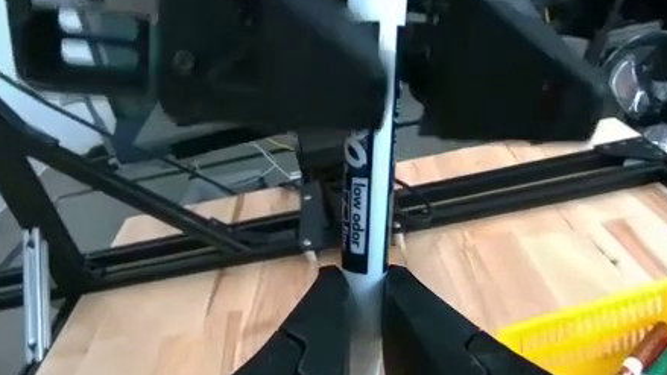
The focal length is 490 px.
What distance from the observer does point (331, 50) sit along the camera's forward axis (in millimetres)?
80

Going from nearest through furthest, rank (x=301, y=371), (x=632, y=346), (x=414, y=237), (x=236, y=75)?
1. (x=301, y=371)
2. (x=236, y=75)
3. (x=632, y=346)
4. (x=414, y=237)

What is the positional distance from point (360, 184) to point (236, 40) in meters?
0.051

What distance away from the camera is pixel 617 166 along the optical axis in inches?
23.73

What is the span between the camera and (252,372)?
0.061 m

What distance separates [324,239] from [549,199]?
271mm

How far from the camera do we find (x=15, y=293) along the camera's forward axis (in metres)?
0.629

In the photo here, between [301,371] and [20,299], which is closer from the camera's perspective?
[301,371]

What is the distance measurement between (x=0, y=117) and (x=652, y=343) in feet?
2.093

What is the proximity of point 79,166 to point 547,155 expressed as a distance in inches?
23.33

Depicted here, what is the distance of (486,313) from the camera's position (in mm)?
460

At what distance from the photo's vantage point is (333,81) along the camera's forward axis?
0.081 meters

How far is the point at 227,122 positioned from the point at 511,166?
591 mm

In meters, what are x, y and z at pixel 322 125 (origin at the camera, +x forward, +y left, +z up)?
(0.087, 0.002, 0.011)

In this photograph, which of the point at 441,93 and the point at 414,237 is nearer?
the point at 441,93

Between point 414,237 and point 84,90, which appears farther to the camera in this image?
point 414,237

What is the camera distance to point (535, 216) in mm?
572

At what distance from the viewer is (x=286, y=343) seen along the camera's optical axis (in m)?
0.069

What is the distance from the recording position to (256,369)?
6.2cm

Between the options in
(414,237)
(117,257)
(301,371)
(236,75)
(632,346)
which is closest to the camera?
(301,371)

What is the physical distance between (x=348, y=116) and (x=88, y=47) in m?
0.098

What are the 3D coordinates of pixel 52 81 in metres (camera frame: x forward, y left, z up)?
(0.137, 0.080, 0.030)

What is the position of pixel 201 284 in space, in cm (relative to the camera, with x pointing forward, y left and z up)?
(59.0, 16.1, -11.8)
